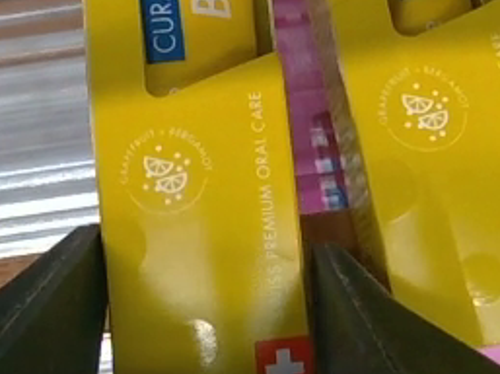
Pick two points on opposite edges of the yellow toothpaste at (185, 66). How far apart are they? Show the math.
Real size ≈ 3.5 cm
Edges: (88, 75), (278, 58)
Apparent size = √((278 − 88)² + (75 − 58)²) = 191 px
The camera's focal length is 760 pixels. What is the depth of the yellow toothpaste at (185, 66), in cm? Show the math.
Depth = focal length × real size / apparent size = 760 × 3.5 / 191 = 13.9 cm
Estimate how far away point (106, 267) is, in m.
0.140
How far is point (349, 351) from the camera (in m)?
0.100
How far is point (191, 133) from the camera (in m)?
0.138
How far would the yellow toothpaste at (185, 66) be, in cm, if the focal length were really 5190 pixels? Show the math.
Depth = focal length × real size / apparent size = 5190 × 3.5 / 191 = 95.1 cm
